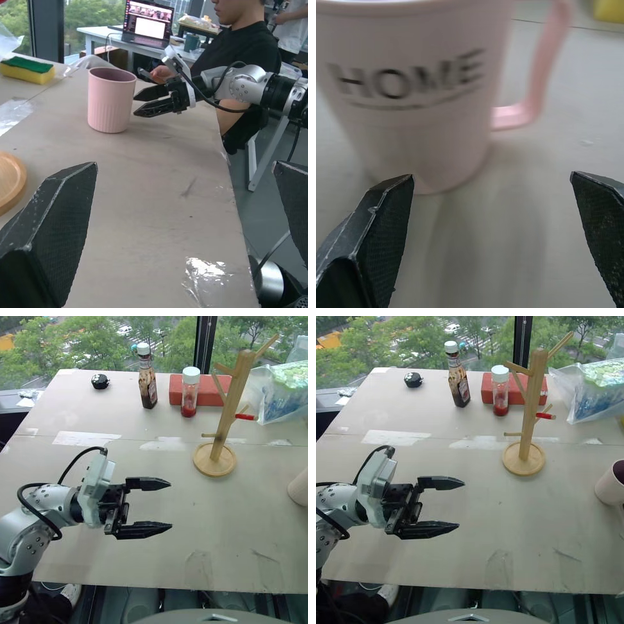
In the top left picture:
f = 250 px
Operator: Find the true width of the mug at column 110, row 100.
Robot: Around 0.072 m, I'd say.
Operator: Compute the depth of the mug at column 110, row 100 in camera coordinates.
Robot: The depth is 0.409 m.
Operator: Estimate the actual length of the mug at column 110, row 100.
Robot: I'd guess 0.119 m.
